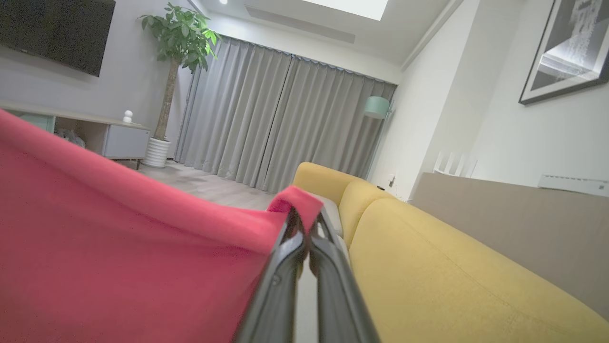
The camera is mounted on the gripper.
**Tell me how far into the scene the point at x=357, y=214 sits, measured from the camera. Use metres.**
1.520

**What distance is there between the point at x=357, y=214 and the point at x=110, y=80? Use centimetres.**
271.7

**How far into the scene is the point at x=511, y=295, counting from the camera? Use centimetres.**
37.2

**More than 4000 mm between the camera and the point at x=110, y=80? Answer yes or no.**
no

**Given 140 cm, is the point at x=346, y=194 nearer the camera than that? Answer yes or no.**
no

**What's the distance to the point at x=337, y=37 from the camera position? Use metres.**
3.060

